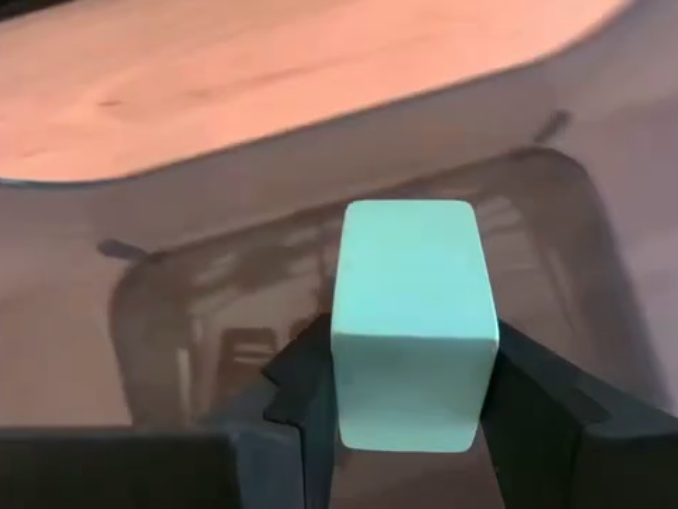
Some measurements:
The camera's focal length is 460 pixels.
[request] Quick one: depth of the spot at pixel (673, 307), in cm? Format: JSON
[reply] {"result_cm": 15.5}
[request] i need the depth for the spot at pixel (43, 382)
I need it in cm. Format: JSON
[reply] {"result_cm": 15.6}
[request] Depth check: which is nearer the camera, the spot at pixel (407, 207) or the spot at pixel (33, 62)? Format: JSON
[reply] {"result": "spot at pixel (407, 207)"}
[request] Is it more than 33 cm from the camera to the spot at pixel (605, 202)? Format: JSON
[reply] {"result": false}
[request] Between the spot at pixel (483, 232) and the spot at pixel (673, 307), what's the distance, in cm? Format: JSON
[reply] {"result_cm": 7.3}
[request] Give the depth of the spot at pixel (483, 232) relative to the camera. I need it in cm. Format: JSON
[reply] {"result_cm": 15.8}
